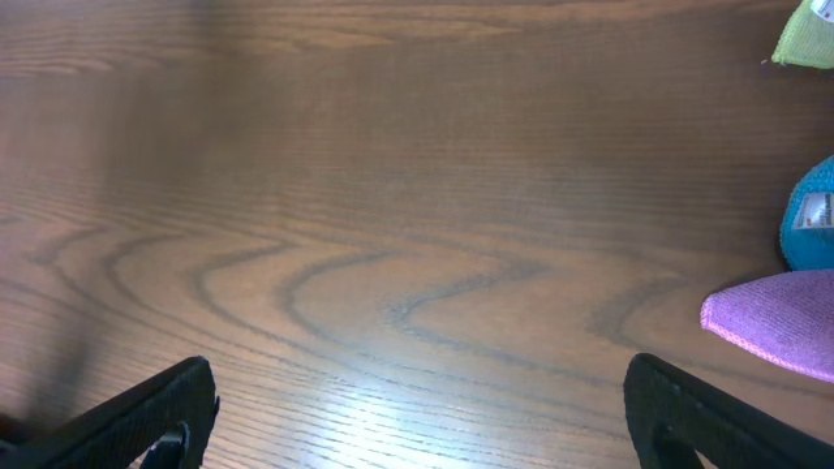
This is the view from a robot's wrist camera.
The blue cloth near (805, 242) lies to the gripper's right.
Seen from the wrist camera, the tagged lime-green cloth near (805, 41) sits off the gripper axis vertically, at 71 mm up.
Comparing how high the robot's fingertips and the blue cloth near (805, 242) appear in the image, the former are lower.
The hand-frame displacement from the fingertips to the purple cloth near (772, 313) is 187 mm right, 58 mm down and 111 mm forward.
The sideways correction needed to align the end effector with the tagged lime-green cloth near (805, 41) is 224 mm right.
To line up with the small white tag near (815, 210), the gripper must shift right.
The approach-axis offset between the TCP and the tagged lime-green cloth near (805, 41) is 195 mm.
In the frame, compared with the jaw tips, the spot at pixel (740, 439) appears lower.
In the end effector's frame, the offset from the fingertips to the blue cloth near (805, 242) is 214 mm right, 29 mm down and 136 mm forward.
